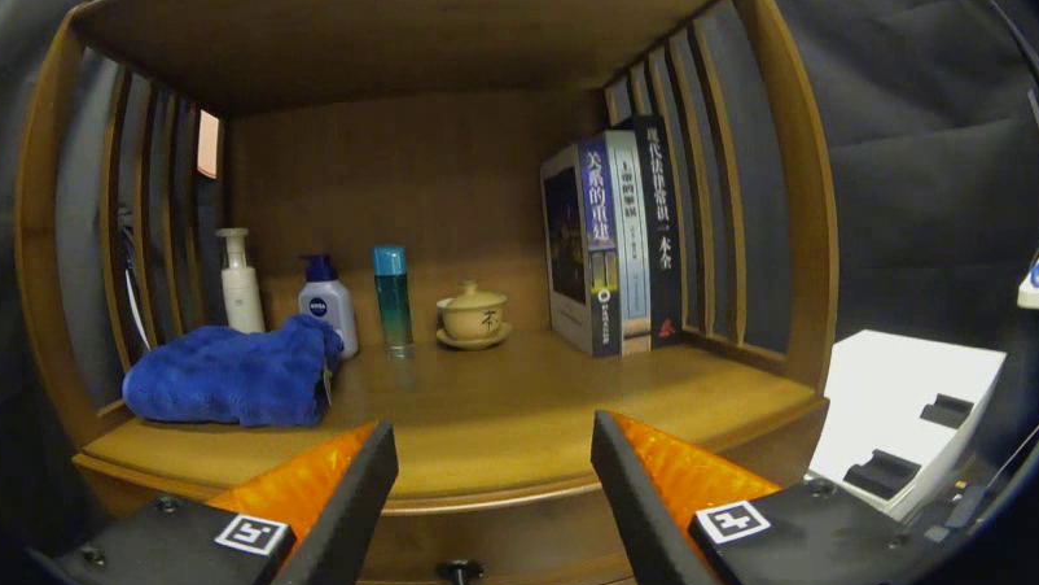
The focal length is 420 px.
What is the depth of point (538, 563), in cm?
19.5
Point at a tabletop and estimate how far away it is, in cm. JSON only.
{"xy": [490, 419], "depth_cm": 29.3}
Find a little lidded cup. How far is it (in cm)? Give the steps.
Location: (473, 313)
Edges: (437, 315), (504, 315)
Size in pixels = 504 − 437 = 67 px
Real size ≈ 7.9 cm
Depth = focal length × real size / size in pixels = 420 × 7.9 / 67 = 49.5 cm
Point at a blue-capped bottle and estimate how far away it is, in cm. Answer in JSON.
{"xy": [328, 300], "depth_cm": 46.2}
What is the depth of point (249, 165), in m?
0.511
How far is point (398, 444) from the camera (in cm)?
25.7
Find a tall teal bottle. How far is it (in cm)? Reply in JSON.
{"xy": [391, 296], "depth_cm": 47.6}
